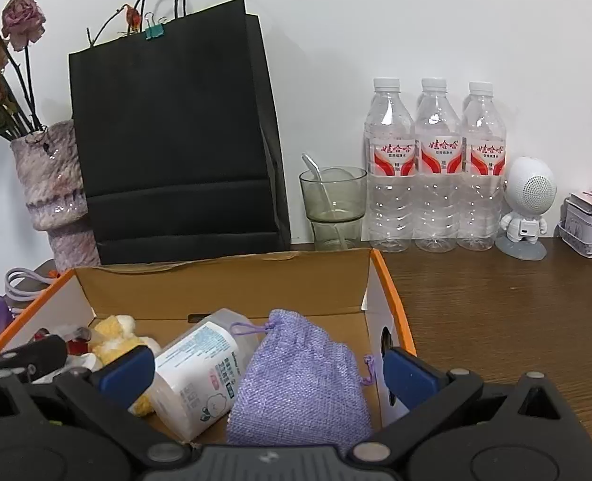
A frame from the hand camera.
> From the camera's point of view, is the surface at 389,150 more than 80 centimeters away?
no
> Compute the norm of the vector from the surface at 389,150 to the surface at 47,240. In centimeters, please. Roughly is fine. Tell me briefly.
The straight-line distance between the surface at 389,150 and the surface at 47,240 is 64 centimeters.
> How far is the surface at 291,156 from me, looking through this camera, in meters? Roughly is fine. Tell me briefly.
The surface at 291,156 has a depth from the camera of 0.47 meters.
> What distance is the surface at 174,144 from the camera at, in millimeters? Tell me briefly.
Looking through the camera, the surface at 174,144 is about 367 millimeters away.
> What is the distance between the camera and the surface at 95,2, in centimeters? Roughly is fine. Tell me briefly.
The range from the camera to the surface at 95,2 is 38 centimeters.
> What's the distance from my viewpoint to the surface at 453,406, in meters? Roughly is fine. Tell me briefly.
Looking through the camera, the surface at 453,406 is about 0.07 meters away.
